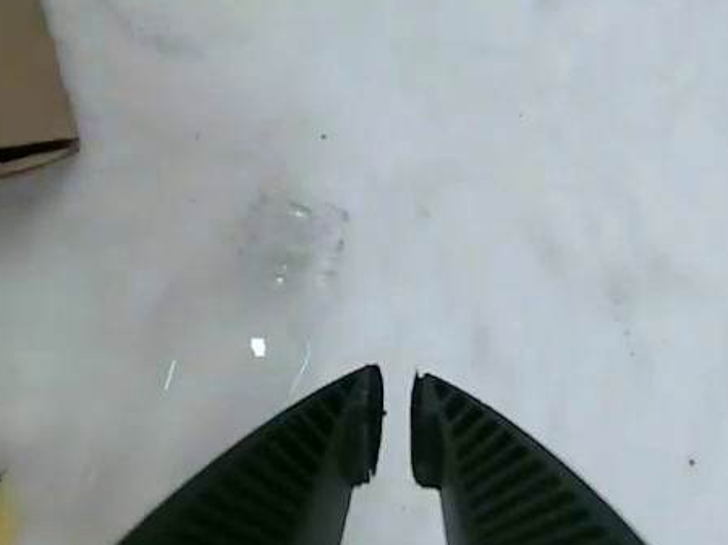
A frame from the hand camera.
Q1. Between the spot at pixel (601, 529) and the spot at pixel (615, 351), how much farther out is the latter? Answer in centimetres.
A1. 7.0 centimeters

Q2. Report the depth value at the spot at pixel (224, 159). Answer in centimetres.
A2. 16.1 centimeters

Q3. Depth estimate for the spot at pixel (699, 422), please. Answer in centimetres.
A3. 16.5 centimeters

Q4. The spot at pixel (135, 364) is how far from the camera? Answer in centimetres.
A4. 17.7 centimeters

Q5. What's the camera depth reading for the spot at pixel (539, 198)? Answer in centimetres.
A5. 15.5 centimeters

Q6. camera to the spot at pixel (314, 259) distance pls
Answer in centimetres.
A6. 16.5 centimeters

